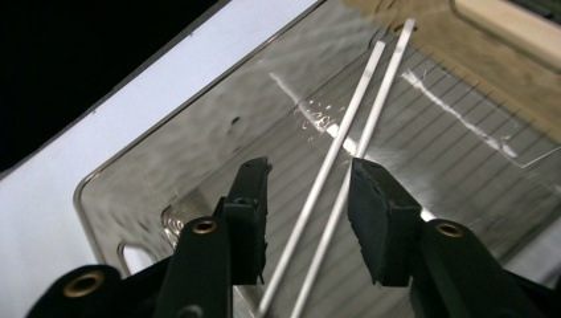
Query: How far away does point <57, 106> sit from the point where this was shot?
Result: About 940 millimetres.
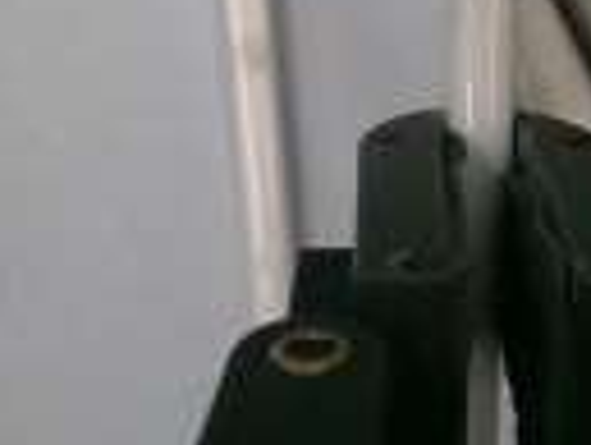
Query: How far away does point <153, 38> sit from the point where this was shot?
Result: About 155 millimetres.
